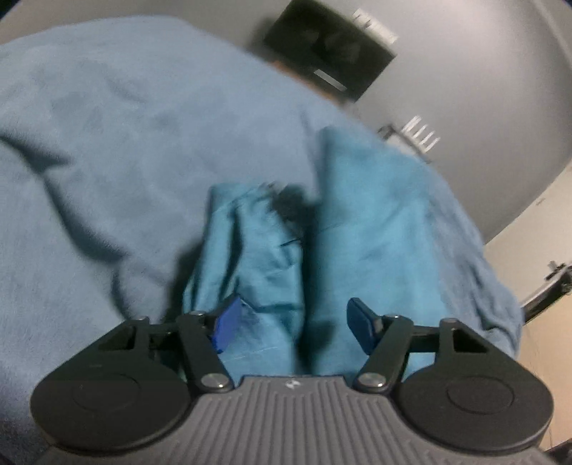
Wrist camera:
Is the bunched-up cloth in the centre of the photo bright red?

No, the bunched-up cloth in the centre is blue.

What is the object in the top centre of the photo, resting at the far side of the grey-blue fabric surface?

A dark, box-like object

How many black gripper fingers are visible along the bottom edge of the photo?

Two

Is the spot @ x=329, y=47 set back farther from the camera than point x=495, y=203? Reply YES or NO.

NO

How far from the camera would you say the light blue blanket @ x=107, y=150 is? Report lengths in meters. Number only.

0.20

